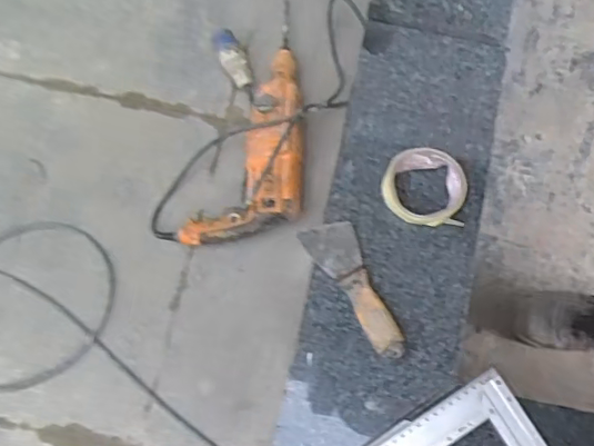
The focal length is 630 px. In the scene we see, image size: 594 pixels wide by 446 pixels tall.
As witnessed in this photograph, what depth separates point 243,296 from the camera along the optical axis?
113.7 cm

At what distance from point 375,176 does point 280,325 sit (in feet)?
1.505

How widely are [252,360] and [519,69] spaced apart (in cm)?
89.1

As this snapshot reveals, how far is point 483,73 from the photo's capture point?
768mm

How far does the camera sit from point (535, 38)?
1.442 m

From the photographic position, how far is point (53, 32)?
1322mm

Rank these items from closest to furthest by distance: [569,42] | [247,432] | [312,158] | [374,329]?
[374,329] → [247,432] → [312,158] → [569,42]

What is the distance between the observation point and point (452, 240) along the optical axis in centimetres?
71.1

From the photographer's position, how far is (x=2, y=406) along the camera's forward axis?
44.06 inches

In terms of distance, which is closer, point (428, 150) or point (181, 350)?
point (428, 150)

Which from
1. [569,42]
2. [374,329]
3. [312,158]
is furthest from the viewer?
[569,42]

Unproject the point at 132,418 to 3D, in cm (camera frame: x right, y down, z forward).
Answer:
(-27.7, 33.5, 109.8)

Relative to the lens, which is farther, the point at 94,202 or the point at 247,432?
the point at 94,202

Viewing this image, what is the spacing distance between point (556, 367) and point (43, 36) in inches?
47.56

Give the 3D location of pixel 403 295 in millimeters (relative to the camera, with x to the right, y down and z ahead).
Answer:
(119, 80, 691)

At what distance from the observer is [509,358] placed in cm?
123.1

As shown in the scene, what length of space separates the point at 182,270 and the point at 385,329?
0.575m

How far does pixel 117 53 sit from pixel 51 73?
0.130 meters

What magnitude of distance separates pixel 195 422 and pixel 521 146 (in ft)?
2.941

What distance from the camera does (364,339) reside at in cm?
67.9

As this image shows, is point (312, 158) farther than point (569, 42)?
No

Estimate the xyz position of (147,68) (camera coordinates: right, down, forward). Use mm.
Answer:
(-284, -295, 1288)

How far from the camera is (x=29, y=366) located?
1133mm
